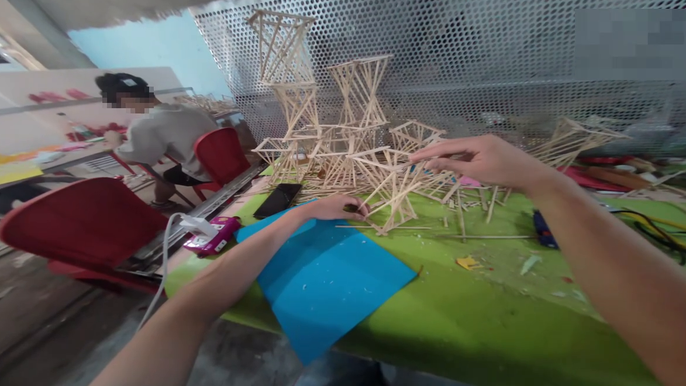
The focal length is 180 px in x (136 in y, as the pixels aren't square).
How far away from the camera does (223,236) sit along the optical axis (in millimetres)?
357

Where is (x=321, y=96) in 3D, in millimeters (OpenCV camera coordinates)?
(-63, -371, 539)

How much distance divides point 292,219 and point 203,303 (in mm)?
190

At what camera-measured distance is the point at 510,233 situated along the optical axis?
36.7cm

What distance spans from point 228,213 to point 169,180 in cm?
143.5

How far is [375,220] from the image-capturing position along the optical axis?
413 millimetres

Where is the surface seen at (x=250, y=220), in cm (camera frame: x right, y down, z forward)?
(-21.9, 8.7, 42.2)

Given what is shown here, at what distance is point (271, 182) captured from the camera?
0.547 m

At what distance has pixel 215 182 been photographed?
4.221 ft

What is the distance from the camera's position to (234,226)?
1.264 ft

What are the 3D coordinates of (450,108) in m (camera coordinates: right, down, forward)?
(0.355, -0.371, 0.637)

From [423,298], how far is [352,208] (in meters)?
0.247

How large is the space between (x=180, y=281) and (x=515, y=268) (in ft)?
1.822

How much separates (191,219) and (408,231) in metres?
0.408

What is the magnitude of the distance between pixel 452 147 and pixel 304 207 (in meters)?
0.268

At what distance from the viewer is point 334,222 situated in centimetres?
40.5

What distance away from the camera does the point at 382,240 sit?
0.358 meters

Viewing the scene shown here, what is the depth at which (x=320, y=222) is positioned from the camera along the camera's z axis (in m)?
0.407
